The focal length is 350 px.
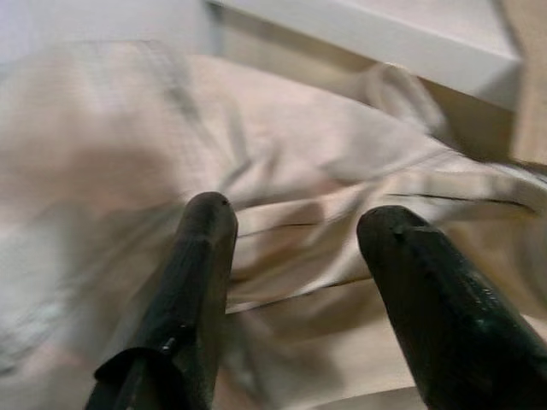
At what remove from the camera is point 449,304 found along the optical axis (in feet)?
0.205

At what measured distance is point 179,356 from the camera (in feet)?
0.187

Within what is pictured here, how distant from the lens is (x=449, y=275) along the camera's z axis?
6.5cm

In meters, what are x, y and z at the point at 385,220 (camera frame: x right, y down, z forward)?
(0.030, 0.005, 0.091)

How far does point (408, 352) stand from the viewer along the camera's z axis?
0.076 meters

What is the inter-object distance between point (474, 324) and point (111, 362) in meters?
0.060

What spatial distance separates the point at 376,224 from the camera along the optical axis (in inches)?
3.71

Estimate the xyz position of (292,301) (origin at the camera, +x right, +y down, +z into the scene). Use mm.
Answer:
(7, 34, 117)

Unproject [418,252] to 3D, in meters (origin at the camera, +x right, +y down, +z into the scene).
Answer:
(0.031, 0.011, 0.073)

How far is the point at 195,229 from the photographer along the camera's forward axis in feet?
0.254

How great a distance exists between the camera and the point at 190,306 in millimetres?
60

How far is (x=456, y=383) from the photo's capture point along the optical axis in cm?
6.2

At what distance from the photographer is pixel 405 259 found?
7.6cm
